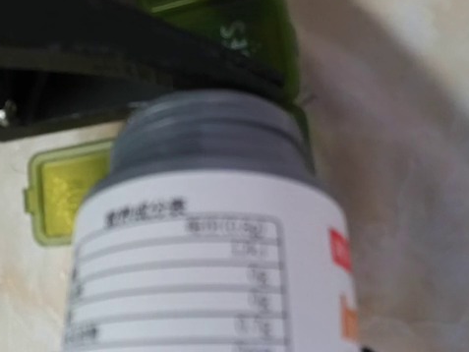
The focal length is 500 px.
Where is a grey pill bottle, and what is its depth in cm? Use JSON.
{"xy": [211, 244], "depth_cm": 6.6}
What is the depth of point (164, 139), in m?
0.09
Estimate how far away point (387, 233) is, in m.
0.13
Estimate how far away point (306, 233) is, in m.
0.07
